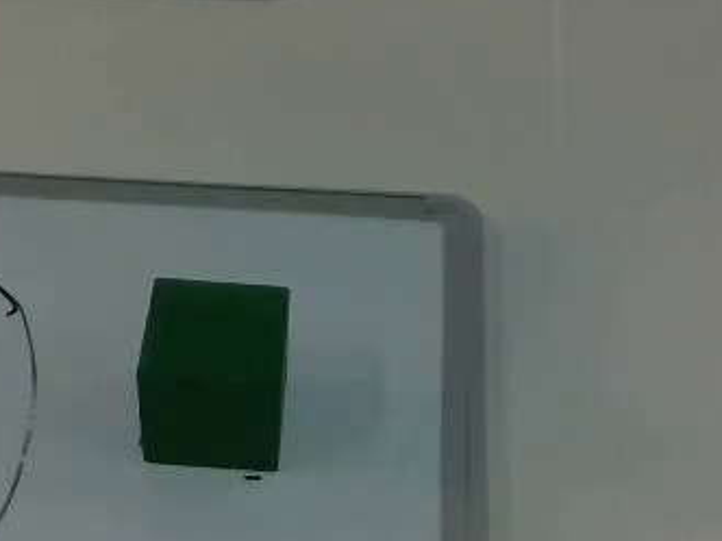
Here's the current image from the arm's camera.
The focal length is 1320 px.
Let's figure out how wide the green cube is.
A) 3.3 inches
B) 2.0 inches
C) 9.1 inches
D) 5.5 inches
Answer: B
